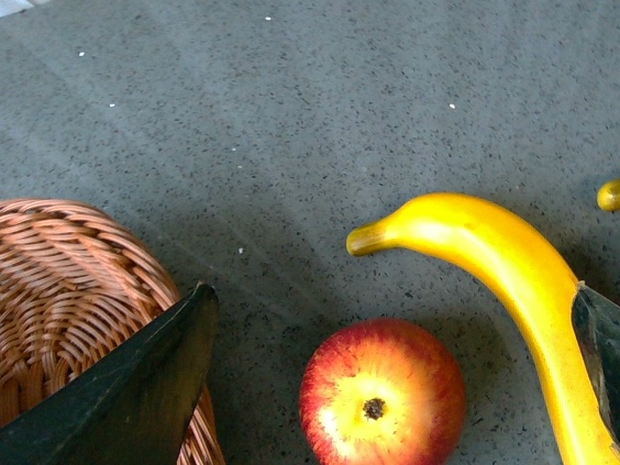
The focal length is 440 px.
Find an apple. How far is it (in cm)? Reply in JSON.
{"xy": [382, 388], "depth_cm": 17.2}
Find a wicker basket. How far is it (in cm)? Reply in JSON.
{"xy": [81, 284], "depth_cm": 26.3}
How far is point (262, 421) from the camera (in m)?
0.234
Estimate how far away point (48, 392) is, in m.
0.236
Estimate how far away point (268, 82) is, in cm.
33.2
